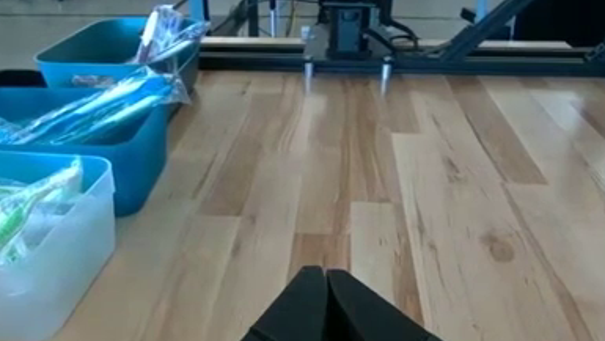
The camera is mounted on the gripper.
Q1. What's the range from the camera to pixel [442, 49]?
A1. The camera is 733 mm from pixel [442, 49].

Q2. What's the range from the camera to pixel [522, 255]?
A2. The camera is 369 mm from pixel [522, 255].

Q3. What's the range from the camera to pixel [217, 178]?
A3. The camera is 466 mm from pixel [217, 178].

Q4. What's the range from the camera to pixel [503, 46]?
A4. The camera is 773 mm from pixel [503, 46].

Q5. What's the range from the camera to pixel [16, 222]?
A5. The camera is 280 mm from pixel [16, 222].

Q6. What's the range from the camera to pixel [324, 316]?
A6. The camera is 80 mm from pixel [324, 316].

